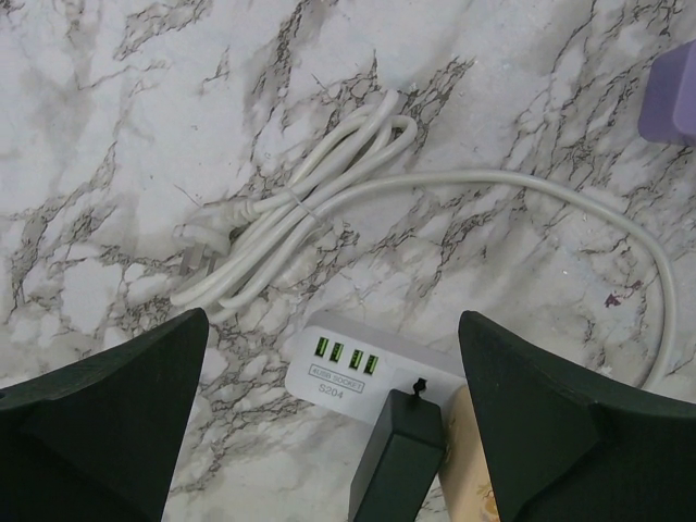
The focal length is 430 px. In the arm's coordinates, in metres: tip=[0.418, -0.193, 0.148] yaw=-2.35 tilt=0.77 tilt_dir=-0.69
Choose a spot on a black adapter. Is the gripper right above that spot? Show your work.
Black adapter: pixel (405, 451)
Going straight down, the gripper lands at: (358, 273)
Error right in the image ≈ 0.028 m
Error up in the image ≈ -0.081 m
Image right, in the arm's axes = (cos(yaw), sin(yaw)) = (cos(-2.35), sin(-2.35)) = (-0.703, -0.711)
Image up, in the arm's axes = (-sin(yaw), cos(yaw)) = (0.711, -0.703)
Move = error right × image right + error up × image up = 0.028 × (-0.703, -0.711) + (-0.081) × (0.711, -0.703) = (-0.077, 0.037) m
Goal = tip + move = (0.418, -0.193) + (-0.077, 0.037) = (0.341, -0.156) m
Distance to move = √((-0.077)² + 0.037²) = 0.085 m
Lined up (within 0.02 m)? 0.085 ≥ 0.02, so no
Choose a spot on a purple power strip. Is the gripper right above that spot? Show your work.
Purple power strip: pixel (668, 116)
Going straight down, the gripper lands at: (358, 273)
Error right in the image ≈ 0.166 m
Error up in the image ≈ 0.088 m
Image right, in the arm's axes = (cos(yaw), sin(yaw)) = (cos(-2.35), sin(-2.35)) = (-0.703, -0.711)
Image up, in the arm's axes = (-sin(yaw), cos(yaw)) = (0.711, -0.703)
Move = error right × image right + error up × image up = 0.166 × (-0.703, -0.711) + 0.088 × (0.711, -0.703) = (-0.054, -0.180) m
Goal = tip + move = (0.418, -0.193) + (-0.054, -0.180) = (0.364, -0.373) m
Distance to move = √((-0.054)² + (-0.180)²) = 0.188 m
Lined up (within 0.02 m)? 0.188 ≥ 0.02, so no
